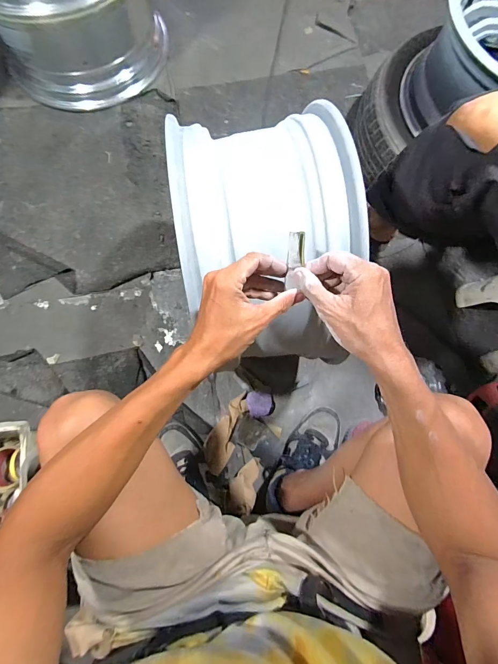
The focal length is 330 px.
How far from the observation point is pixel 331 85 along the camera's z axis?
97.0 cm

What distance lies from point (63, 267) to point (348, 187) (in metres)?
0.726

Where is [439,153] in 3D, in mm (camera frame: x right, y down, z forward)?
(288, -270, 492)

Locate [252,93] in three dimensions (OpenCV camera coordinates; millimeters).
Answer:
(10, -695, 949)

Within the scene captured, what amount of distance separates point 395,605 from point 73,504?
1.246 ft

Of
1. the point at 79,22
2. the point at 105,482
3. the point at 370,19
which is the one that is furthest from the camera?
the point at 370,19

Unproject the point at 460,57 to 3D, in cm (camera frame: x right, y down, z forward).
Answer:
(39.1, -50.7, 60.2)

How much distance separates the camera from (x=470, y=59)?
588mm

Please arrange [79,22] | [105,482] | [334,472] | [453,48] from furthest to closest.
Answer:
1. [79,22]
2. [453,48]
3. [334,472]
4. [105,482]

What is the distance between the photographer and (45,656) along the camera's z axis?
233 mm

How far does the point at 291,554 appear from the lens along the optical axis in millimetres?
422

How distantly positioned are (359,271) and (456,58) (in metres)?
0.606

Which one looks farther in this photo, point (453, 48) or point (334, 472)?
point (453, 48)

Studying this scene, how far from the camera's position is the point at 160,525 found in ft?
1.321

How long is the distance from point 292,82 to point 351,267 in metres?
0.929

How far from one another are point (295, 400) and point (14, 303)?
28.60 inches

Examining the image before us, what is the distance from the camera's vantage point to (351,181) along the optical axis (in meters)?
0.410

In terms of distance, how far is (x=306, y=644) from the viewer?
0.919ft

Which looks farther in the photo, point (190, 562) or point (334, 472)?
point (334, 472)

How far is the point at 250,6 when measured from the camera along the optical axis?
1.088 metres

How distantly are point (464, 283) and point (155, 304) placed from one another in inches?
31.12

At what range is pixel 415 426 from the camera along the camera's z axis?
0.313 meters

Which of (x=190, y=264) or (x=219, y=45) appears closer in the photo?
(x=190, y=264)
